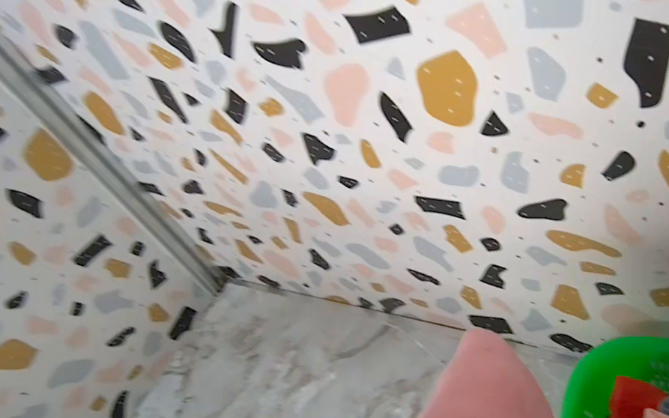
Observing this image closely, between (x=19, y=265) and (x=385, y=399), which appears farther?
(x=19, y=265)

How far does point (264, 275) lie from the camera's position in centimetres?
85.0

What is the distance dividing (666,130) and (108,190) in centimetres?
74.3

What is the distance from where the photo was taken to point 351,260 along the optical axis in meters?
0.667

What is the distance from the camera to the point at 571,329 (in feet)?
1.706

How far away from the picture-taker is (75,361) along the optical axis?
0.807 m

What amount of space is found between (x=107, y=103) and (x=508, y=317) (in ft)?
1.803

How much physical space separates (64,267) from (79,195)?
3.83 inches

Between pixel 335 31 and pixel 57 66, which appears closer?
pixel 335 31

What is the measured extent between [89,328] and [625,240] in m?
0.748

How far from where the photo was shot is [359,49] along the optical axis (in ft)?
1.344

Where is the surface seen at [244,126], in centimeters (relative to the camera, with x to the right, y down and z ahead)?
(-9.1, -8.2, 57.4)

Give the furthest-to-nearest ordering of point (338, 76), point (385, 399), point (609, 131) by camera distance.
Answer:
point (385, 399) → point (338, 76) → point (609, 131)

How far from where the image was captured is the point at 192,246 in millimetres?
895

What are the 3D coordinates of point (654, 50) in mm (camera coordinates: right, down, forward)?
(194, -90, 278)

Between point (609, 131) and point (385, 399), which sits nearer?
point (609, 131)

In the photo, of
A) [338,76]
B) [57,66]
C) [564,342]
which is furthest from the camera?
[57,66]

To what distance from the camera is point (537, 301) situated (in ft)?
1.704

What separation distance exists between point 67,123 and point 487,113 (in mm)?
598

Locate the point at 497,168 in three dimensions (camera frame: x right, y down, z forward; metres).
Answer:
(0.142, -0.032, 0.417)

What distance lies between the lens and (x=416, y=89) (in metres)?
0.405

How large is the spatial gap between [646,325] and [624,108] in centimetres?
24.5

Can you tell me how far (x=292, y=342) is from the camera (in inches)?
29.18
